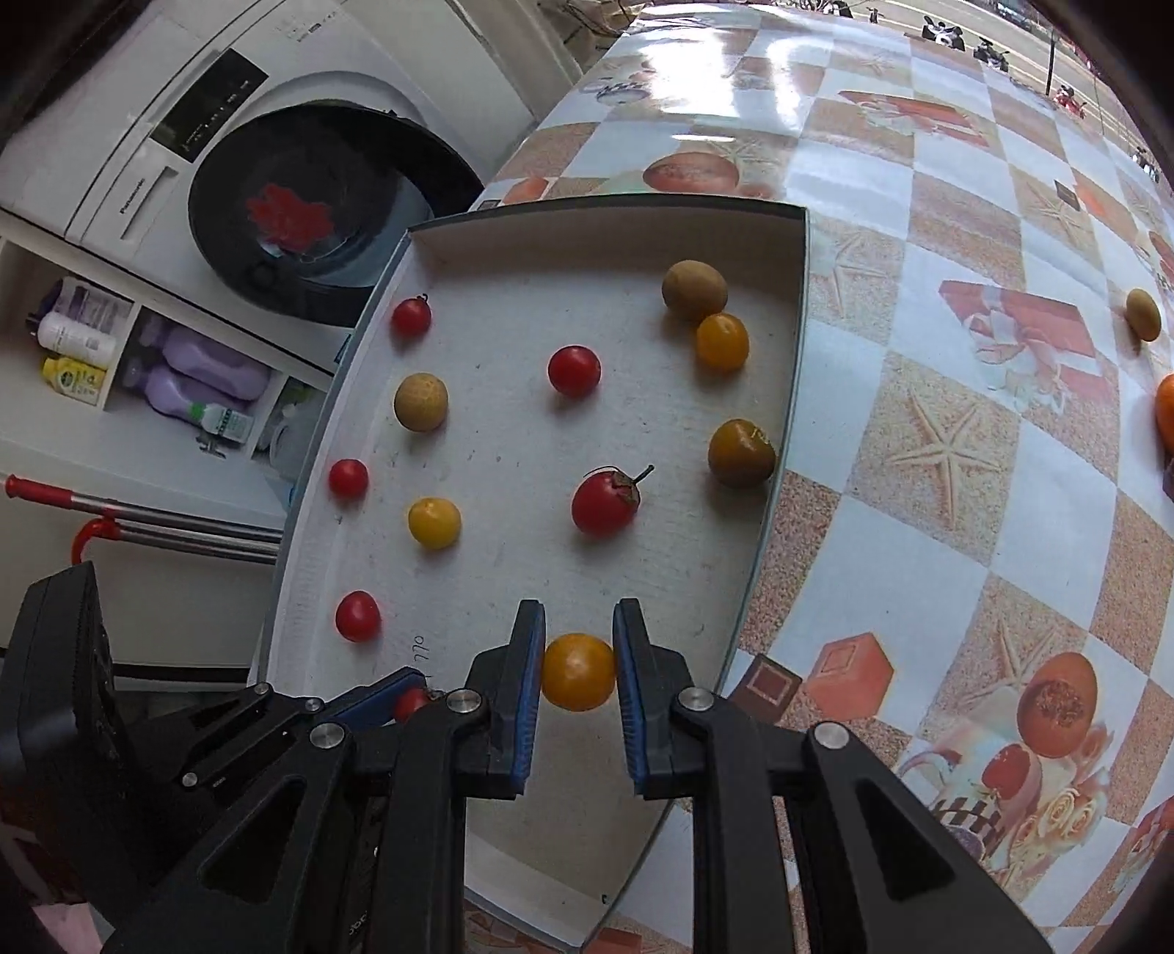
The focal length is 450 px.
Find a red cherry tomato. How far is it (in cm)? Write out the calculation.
Location: (572, 369)
Opposite edges: (555, 352), (593, 389)
Span in pixels = √((593 - 555)² + (389 - 352)²) = 53 px
Physical span ≈ 2.0 cm
Distance = focal length · physical span / span in pixels = 450 · 2.0 / 53 = 17.0 cm
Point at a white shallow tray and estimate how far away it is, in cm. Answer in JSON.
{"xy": [519, 282], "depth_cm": 20.8}
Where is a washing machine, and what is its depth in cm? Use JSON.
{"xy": [271, 190], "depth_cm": 36.4}
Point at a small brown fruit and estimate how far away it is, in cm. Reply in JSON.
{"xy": [695, 289], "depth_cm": 15.0}
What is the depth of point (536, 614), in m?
0.112
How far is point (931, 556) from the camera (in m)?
0.118
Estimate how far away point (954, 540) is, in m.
0.115
